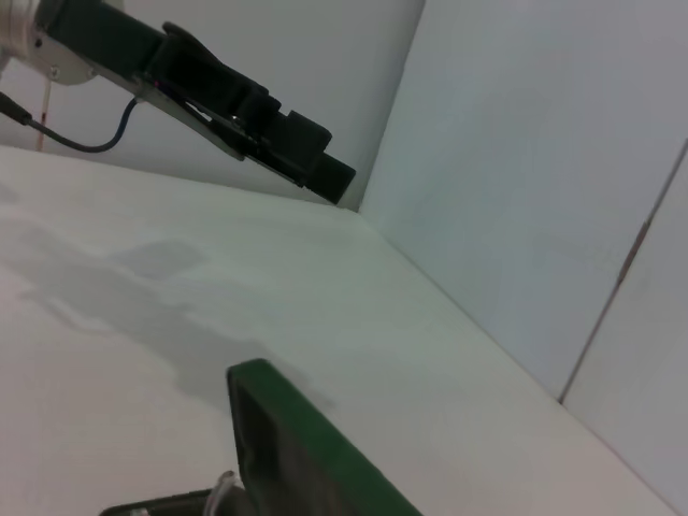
Looking at point (x=291, y=198) and point (x=149, y=273), what sits nearer the lens is point (x=149, y=273).
Looking at point (x=455, y=204) and point (x=549, y=460), what sits nearer the lens is point (x=549, y=460).
Looking at point (x=525, y=464) and point (x=189, y=188), what sits nearer the lens is point (x=525, y=464).
Relative to the camera, point (x=412, y=84) sits at a depth of 75 cm.
The distance separating point (x=549, y=460) and point (x=189, y=188) is roughly 48 cm.
As the crow flies, point (x=455, y=204) to point (x=525, y=464) is 29 cm.
